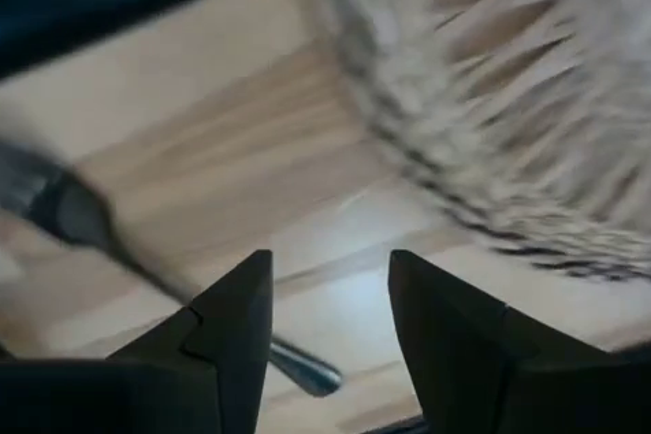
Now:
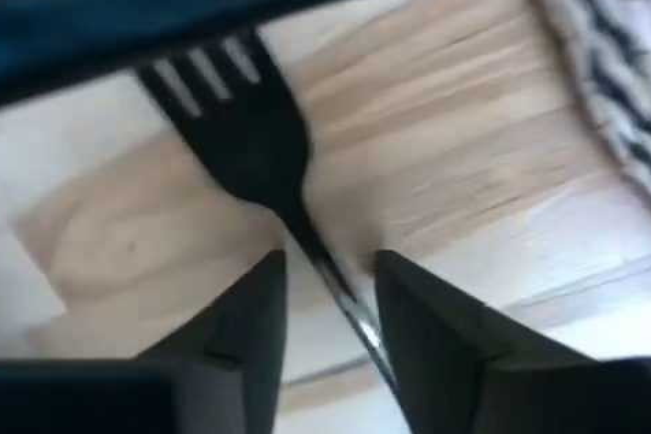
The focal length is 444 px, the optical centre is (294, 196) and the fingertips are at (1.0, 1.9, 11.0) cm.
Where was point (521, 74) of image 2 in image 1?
[335, 120]
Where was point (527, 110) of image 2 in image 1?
[339, 141]
